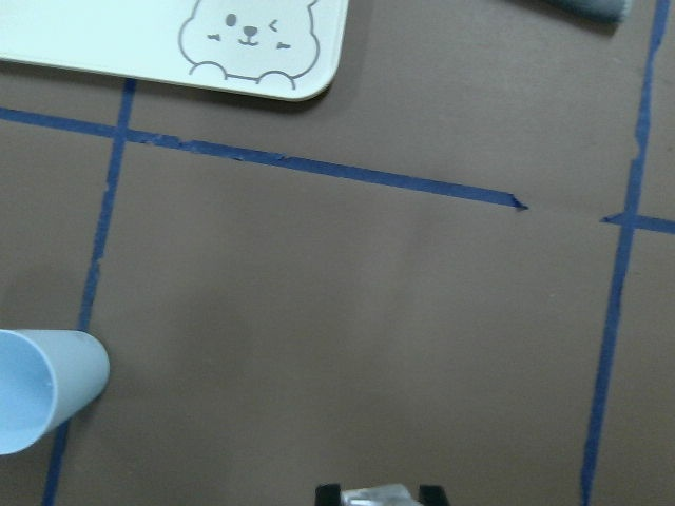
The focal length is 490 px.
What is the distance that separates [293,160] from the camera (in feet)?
1.243

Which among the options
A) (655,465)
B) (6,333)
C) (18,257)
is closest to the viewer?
(6,333)

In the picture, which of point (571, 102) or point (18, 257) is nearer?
point (571, 102)

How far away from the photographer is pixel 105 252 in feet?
1.269

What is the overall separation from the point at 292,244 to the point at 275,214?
0.027 metres

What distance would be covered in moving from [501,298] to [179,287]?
0.246 meters

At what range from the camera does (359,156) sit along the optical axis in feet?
1.231

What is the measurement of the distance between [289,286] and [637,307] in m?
0.256

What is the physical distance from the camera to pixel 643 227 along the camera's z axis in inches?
14.03

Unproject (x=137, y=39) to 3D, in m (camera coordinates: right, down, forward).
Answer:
(-0.162, -0.171, 0.392)

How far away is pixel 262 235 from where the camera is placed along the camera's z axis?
37.8 cm

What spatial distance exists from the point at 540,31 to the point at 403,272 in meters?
0.211

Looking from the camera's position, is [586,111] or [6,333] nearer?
[6,333]

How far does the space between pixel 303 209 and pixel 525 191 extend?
16.8 centimetres

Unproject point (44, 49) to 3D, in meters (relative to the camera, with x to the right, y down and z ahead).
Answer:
(-0.241, -0.166, 0.397)

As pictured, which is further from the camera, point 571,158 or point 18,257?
point 18,257

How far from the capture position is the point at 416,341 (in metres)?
0.365

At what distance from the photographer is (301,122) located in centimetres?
38.0

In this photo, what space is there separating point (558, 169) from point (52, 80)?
1.335 feet

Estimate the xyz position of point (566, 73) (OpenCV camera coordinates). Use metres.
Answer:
(0.171, -0.134, 0.366)

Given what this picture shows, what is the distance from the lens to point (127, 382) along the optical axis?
380 mm

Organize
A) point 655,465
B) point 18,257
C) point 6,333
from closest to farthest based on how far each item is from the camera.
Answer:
point 6,333 < point 655,465 < point 18,257

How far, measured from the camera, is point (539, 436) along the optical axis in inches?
13.97
